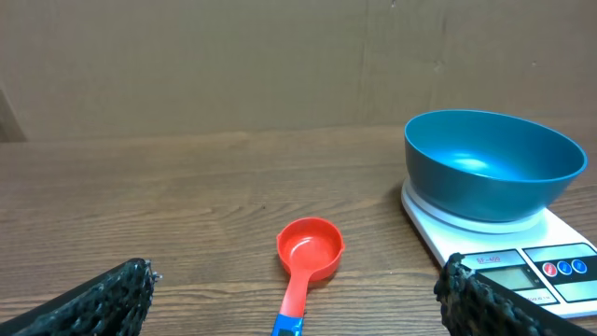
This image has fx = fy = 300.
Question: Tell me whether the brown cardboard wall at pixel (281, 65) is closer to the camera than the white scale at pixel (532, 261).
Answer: no

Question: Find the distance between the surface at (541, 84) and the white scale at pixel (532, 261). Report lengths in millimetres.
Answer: 498 millimetres

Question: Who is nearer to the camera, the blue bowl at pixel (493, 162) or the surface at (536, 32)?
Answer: the blue bowl at pixel (493, 162)

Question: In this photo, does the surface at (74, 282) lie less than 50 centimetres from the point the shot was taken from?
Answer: yes

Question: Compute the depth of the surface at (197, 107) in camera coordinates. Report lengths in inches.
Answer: 23.0 inches

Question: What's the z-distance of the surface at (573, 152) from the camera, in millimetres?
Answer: 298 millimetres

